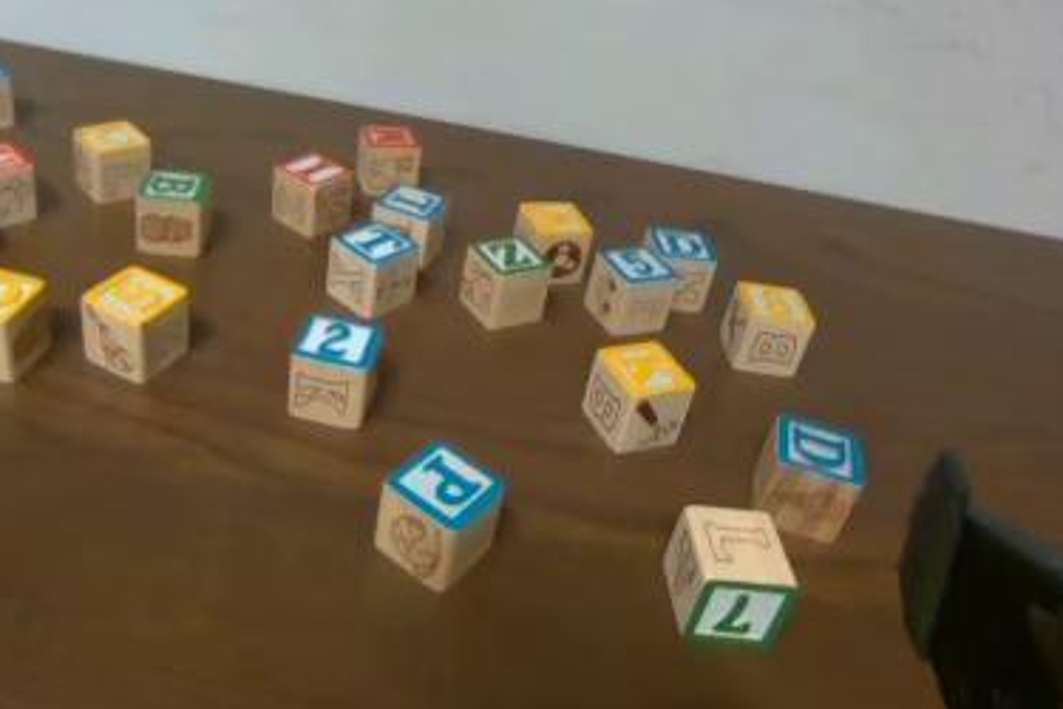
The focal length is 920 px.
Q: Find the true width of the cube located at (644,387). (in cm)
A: The cube located at (644,387): about 4.5 centimetres.
